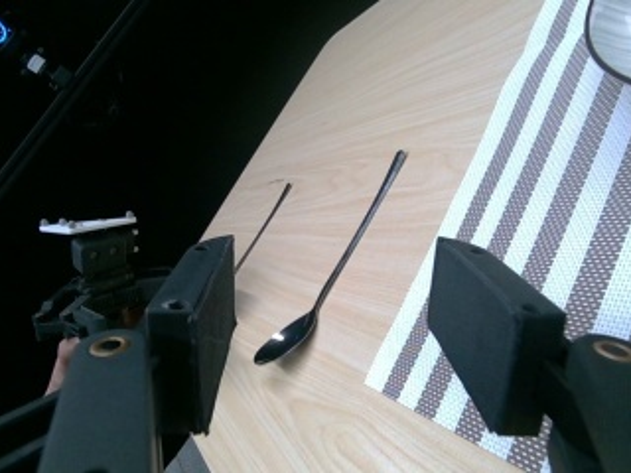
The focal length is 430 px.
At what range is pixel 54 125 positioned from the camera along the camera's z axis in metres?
1.028

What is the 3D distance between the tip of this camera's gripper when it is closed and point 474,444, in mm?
102

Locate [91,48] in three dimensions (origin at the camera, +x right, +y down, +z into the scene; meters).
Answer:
(-0.587, -0.493, 1.083)

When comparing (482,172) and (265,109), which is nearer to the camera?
(482,172)

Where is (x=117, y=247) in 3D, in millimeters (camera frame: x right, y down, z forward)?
(-187, 10, 394)

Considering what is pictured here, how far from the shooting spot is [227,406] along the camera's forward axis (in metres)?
0.313

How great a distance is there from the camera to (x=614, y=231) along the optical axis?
167mm

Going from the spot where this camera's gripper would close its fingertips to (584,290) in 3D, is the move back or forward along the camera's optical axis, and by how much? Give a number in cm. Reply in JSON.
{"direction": "forward", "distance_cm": 5.0}

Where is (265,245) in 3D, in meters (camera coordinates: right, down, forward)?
(-0.052, 0.009, 0.439)

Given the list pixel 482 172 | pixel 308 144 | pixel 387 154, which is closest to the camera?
pixel 482 172

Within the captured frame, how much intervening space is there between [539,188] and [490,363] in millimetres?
155

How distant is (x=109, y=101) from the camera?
3.646 ft

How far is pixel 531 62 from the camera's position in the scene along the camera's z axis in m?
0.266

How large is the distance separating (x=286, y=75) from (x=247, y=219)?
1.006 m

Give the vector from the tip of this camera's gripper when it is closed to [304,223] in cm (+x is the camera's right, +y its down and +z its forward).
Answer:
(-1.3, -1.8, 28.2)

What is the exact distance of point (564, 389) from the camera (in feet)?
0.214

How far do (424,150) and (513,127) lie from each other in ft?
0.224

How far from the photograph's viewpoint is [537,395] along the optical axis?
72 mm

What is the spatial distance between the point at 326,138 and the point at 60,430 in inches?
17.69

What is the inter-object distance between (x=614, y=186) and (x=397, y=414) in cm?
13.1

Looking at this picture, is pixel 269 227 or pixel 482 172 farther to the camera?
pixel 269 227

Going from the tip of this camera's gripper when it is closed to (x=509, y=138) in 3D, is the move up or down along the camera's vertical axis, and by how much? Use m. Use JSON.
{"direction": "up", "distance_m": 0.060}

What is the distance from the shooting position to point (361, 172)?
360 mm

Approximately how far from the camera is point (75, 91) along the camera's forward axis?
1.044 m

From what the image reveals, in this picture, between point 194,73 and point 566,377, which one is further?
point 194,73

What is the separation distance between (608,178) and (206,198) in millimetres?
1209

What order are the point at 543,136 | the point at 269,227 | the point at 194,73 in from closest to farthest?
the point at 543,136 → the point at 269,227 → the point at 194,73
